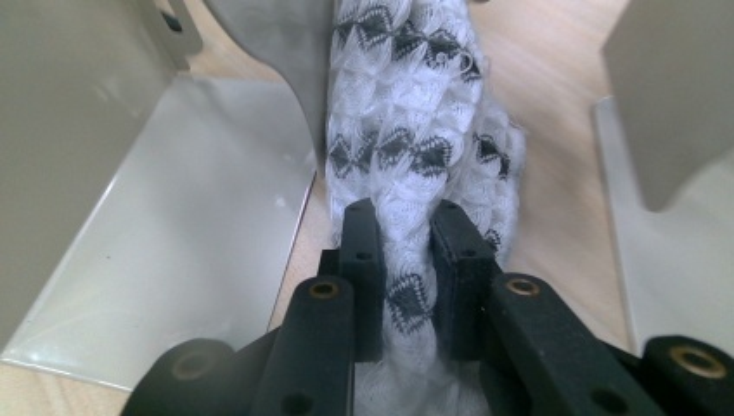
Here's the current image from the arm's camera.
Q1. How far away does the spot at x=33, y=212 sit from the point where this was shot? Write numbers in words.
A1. Thirteen centimetres.

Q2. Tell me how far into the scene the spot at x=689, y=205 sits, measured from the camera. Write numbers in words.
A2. Fourteen centimetres.

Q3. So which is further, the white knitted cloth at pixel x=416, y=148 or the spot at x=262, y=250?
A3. The spot at x=262, y=250.

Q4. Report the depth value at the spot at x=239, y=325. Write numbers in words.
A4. Thirteen centimetres.

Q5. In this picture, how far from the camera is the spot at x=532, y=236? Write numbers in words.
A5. Fourteen centimetres.

